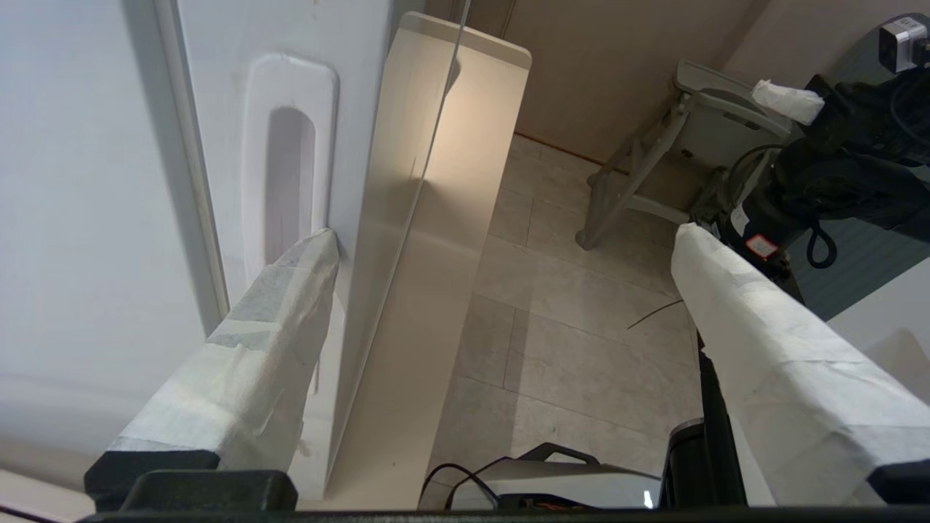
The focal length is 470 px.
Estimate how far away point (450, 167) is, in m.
0.625
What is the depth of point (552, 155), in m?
2.079
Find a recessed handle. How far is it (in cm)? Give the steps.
Pixel: (287, 174)
Endpoints: (243, 167), (330, 174)
Apparent span = sqrt((330 - 243)**2 + (174 - 167)**2) = 87 px
Real span ~ 2.4 cm
Distance = focal length * real span / apparent span = 470 * 2.4 / 87 = 13.0 cm
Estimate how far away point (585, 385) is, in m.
1.405
